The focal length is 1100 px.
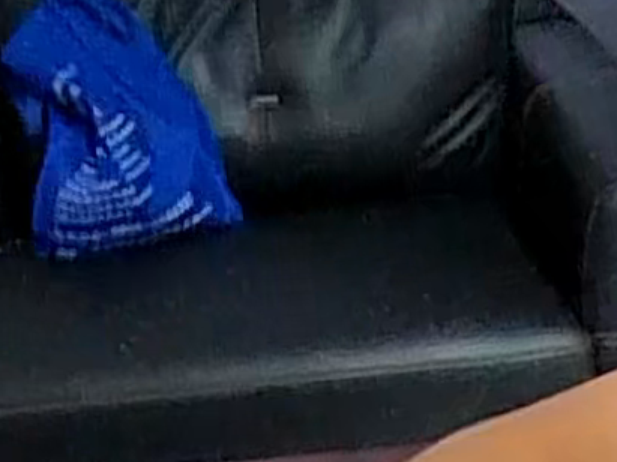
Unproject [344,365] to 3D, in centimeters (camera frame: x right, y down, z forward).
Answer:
(4.4, 16.4, 134.8)

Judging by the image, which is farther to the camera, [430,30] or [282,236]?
[430,30]

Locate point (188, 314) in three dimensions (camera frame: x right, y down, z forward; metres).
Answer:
(-0.185, 0.128, 1.698)

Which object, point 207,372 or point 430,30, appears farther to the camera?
point 430,30

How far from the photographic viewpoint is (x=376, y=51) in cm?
188.1

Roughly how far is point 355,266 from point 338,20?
0.438 metres

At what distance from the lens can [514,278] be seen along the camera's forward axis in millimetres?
1844

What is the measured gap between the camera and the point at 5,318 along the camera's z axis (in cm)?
157.6

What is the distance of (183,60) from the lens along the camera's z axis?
1.746 meters

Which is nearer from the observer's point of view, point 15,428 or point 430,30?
point 15,428

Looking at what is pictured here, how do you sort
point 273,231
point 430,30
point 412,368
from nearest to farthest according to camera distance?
point 412,368, point 273,231, point 430,30

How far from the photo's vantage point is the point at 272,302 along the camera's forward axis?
1.753m

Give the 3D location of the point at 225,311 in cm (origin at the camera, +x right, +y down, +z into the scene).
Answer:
(-12.9, 12.5, 172.4)

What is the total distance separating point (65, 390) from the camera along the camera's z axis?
1339mm

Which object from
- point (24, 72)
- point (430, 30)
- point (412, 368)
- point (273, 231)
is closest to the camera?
point (412, 368)

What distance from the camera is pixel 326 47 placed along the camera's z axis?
1874mm

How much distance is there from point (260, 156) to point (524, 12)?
24.65 inches

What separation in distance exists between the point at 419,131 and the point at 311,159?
0.188 metres

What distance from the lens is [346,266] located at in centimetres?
176.1

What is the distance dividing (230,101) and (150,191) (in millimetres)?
270

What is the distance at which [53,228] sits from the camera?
5.104ft

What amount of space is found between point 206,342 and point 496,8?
2.713 ft

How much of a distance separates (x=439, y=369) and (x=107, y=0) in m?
0.741
